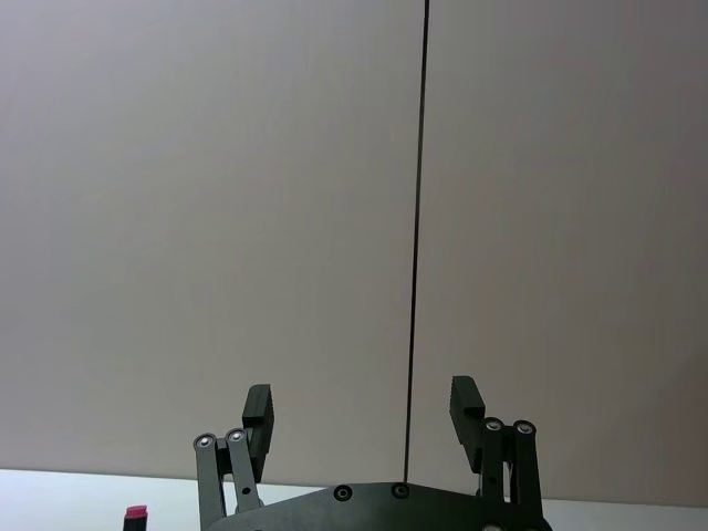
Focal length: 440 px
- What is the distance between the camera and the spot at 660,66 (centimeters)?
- Around 39.4 centimeters.
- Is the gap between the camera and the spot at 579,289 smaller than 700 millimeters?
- yes
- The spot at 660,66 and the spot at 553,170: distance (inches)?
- Looks like 5.0 inches.
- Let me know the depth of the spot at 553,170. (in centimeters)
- The camera is 42.2 centimeters from the spot at 553,170.
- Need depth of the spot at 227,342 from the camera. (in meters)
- 0.487 meters, roughly.
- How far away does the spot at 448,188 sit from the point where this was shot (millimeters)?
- Roughly 435 millimeters from the viewpoint.
